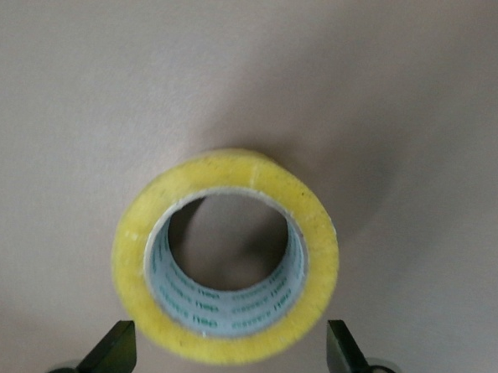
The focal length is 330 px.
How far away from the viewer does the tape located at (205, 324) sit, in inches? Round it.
7 inches or so.

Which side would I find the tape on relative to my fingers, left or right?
For the tape, it's left.

